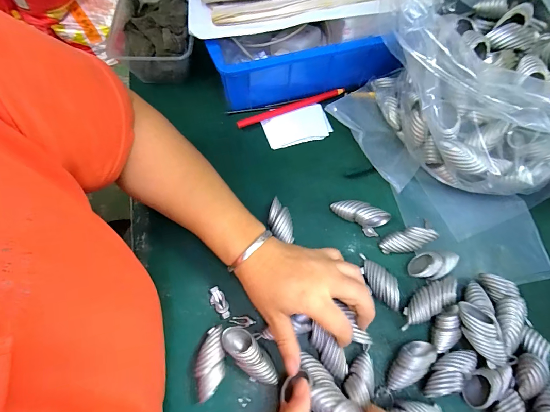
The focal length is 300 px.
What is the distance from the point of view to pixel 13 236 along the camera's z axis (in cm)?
15.0

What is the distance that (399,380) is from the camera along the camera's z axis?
291mm

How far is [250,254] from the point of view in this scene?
28.7 cm

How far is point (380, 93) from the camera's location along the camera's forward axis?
0.419 meters

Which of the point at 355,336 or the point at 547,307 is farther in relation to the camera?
the point at 547,307

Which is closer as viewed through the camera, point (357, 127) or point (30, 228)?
point (30, 228)

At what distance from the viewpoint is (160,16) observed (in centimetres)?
43.1

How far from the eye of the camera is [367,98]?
1.411ft

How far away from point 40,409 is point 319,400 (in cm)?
19.8

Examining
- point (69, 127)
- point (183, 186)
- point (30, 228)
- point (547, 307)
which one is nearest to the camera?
point (30, 228)

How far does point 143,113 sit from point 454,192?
0.372 metres

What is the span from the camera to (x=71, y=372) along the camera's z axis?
166 millimetres

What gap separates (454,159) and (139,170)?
0.301 metres

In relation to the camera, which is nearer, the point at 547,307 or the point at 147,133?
the point at 147,133

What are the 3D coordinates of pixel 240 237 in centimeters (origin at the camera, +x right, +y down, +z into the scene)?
(-3.3, 3.0, 28.8)

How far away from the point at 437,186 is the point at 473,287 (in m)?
0.128

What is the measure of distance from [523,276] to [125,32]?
1.981ft

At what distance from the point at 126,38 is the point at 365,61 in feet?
1.101

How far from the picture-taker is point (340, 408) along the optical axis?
250mm

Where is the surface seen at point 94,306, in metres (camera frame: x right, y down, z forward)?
(-0.113, 0.063, 0.190)

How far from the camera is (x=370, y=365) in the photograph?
294 millimetres

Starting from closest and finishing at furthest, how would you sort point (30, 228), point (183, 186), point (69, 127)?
1. point (30, 228)
2. point (69, 127)
3. point (183, 186)

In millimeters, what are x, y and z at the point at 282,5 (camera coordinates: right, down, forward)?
(9, -241, 364)
